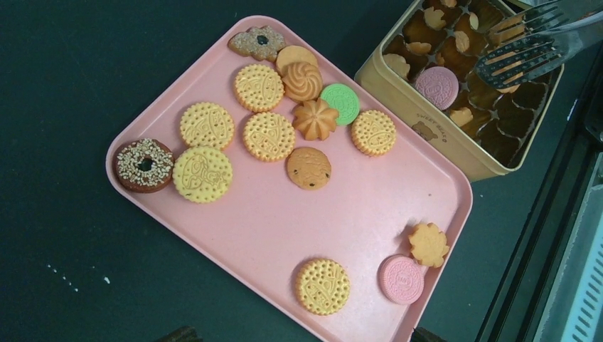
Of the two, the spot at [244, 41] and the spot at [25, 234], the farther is the spot at [244, 41].
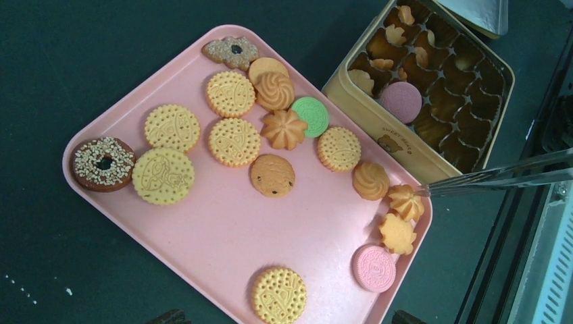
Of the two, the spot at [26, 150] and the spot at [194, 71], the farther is the spot at [194, 71].
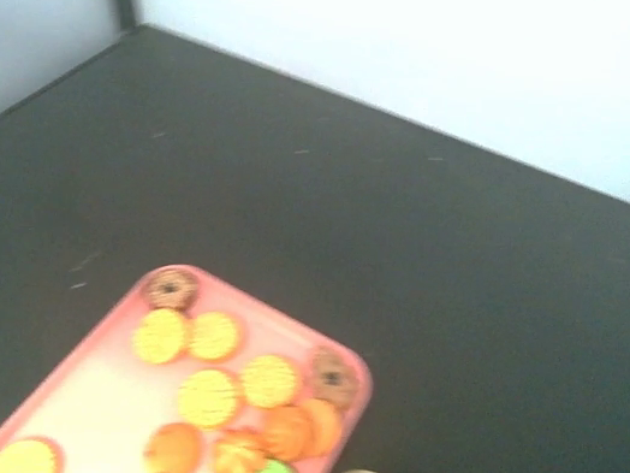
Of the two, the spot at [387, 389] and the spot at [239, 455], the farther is the spot at [387, 389].
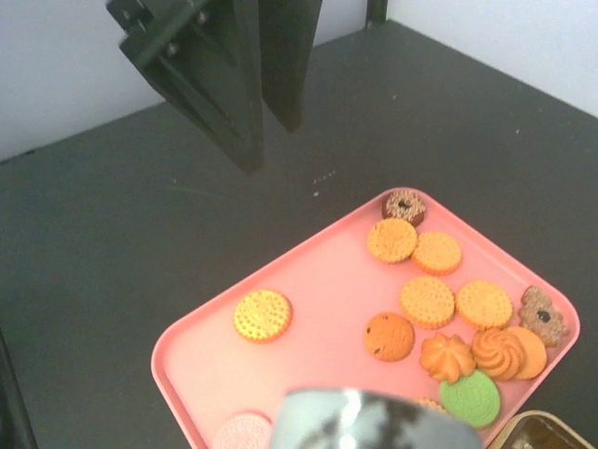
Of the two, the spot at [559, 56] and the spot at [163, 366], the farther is the spot at [559, 56].
